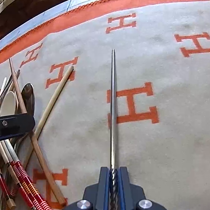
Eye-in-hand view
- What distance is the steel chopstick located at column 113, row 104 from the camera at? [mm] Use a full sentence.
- Seen from the camera, the steel chopstick located at column 113, row 104 lies at a depth of 156 millimeters.
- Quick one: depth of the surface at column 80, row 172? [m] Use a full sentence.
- The camera is separated from the surface at column 80, row 172 by 0.14 meters.
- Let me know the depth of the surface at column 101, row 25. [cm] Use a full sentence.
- Seen from the camera, the surface at column 101, row 25 lies at a depth of 25 centimeters.
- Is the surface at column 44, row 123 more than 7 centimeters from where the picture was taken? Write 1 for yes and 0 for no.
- 1
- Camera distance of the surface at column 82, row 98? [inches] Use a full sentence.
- The distance from the camera to the surface at column 82, row 98 is 7 inches.
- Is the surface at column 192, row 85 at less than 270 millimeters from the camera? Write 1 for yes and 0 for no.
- 1
